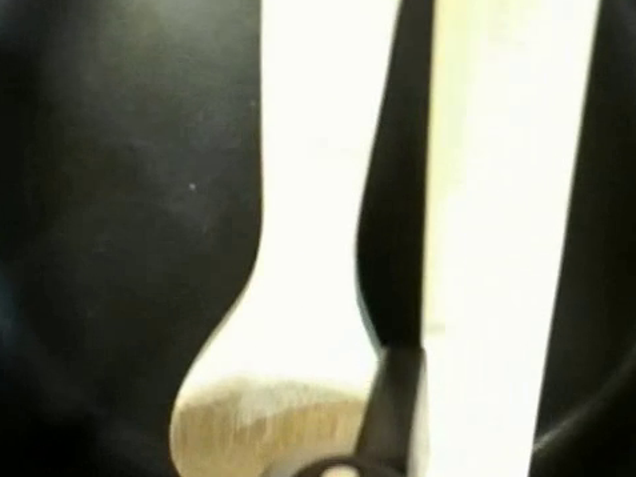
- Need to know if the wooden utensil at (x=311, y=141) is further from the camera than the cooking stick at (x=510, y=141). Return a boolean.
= true
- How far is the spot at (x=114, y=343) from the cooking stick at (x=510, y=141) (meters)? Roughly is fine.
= 0.17
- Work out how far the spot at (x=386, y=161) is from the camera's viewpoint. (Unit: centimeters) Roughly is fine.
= 25
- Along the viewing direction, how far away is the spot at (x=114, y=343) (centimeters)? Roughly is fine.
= 29
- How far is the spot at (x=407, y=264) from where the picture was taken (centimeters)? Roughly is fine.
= 26
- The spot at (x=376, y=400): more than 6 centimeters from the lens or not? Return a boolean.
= true
